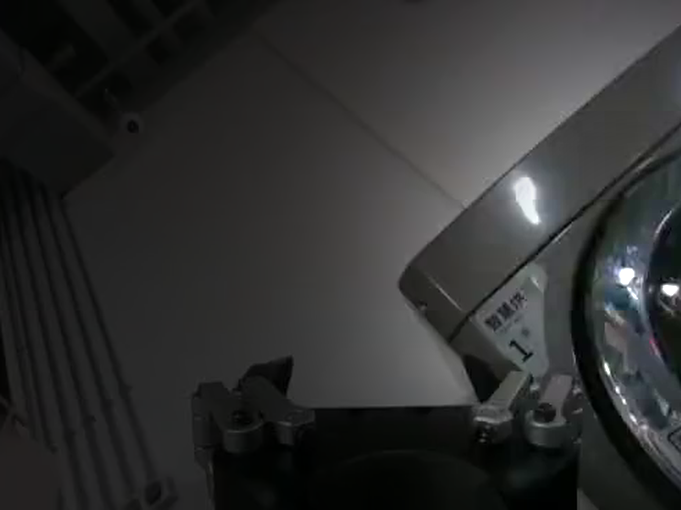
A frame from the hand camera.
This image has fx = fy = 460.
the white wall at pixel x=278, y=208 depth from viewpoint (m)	1.91
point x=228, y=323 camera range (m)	1.70
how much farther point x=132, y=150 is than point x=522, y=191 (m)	1.85
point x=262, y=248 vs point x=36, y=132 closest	point x=262, y=248
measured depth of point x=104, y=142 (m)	2.62
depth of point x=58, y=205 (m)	2.52
